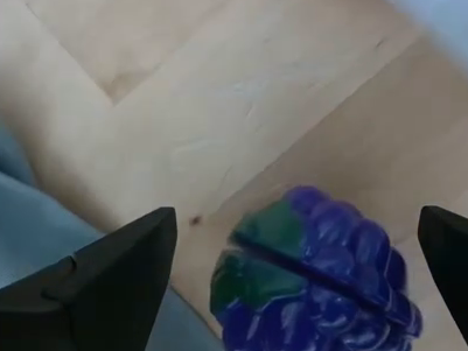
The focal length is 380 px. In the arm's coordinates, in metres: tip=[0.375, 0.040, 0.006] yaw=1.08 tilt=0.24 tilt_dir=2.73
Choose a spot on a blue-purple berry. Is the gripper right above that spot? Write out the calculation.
Blue-purple berry: at (313, 287)
Where the gripper would land: (301, 226)
Offset right in the image ≈ 0.000 m
Offset up in the image ≈ -0.004 m
Image right, in the arm's axes = (cos(yaw), sin(yaw)) = (cos(1.08), sin(1.08)) = (0.471, 0.882)
Image up, in the arm's axes = (-sin(yaw), cos(yaw)) = (-0.882, 0.471)
Move = offset right × image right + offset up × image up = 0.000 × (0.471, 0.882) + (-0.004) × (-0.882, 0.471) = (0.004, -0.002) m
Target = tip + move = (0.375, 0.040) + (0.004, -0.002) = (0.379, 0.038) m
Length of the move = √(0.004² + (-0.002)²) = 0.004 m
Lined up (within 0.02 m)? 0.004 < 0.02, so yes
